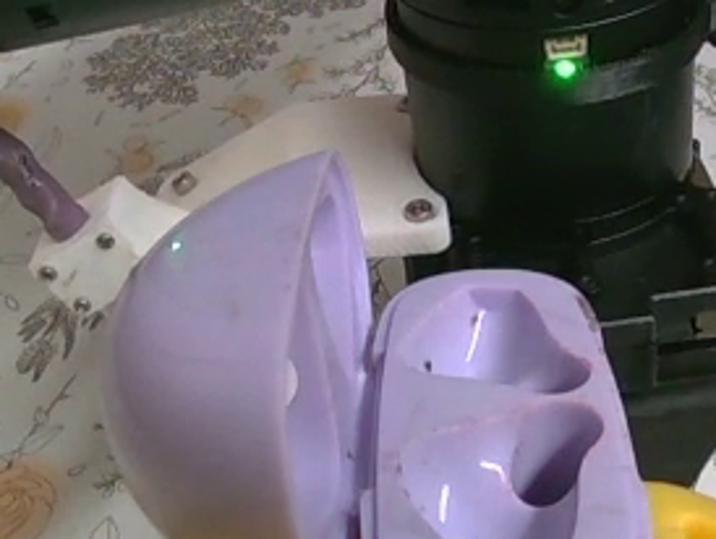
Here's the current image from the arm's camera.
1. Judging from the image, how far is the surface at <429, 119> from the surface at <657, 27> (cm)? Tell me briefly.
Roughly 4.5 centimeters.
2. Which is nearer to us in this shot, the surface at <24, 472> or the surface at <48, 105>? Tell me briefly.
The surface at <24, 472> is nearer the lens.
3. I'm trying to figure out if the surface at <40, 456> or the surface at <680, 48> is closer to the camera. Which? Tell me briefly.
It's the surface at <680, 48>.
